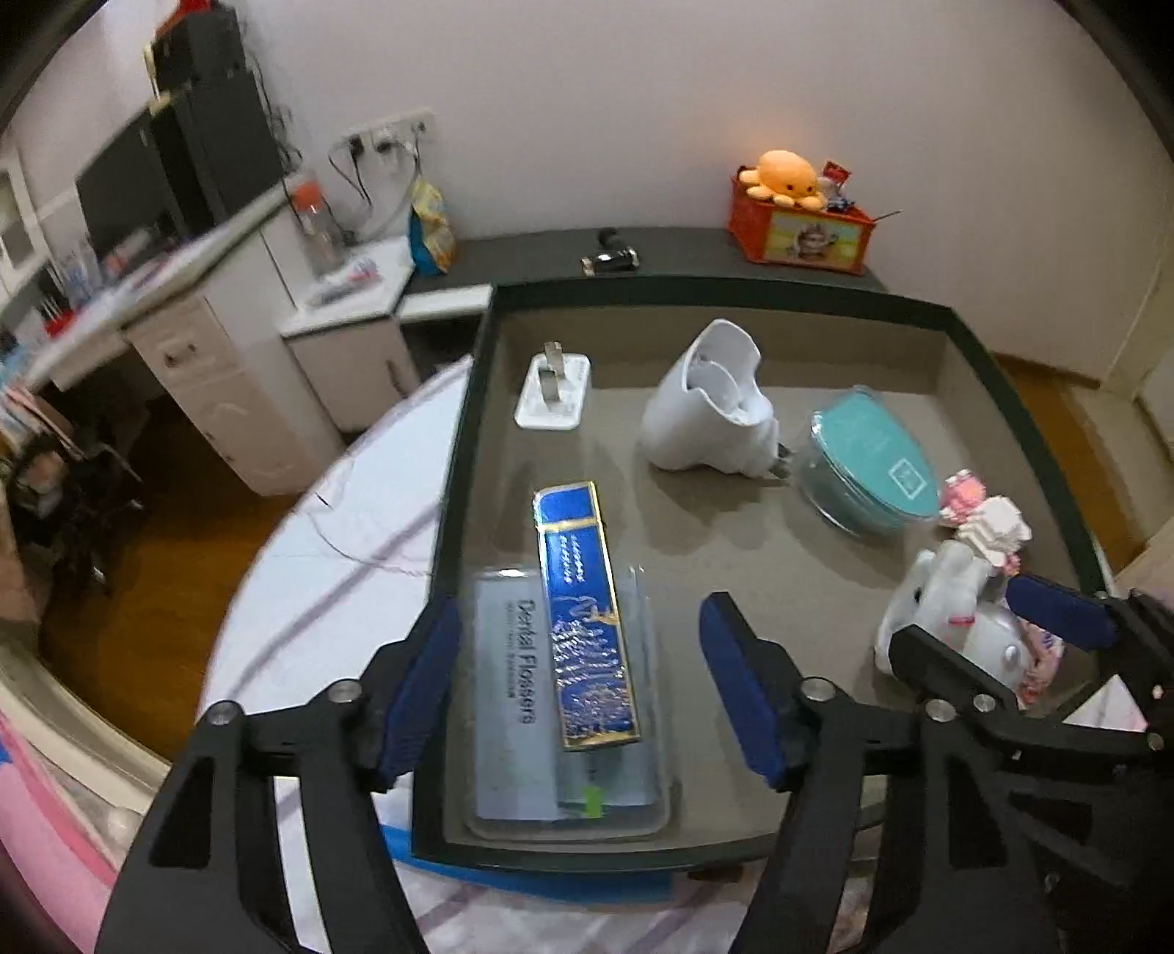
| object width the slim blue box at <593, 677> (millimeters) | 18 |
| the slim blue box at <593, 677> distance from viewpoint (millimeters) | 109 |
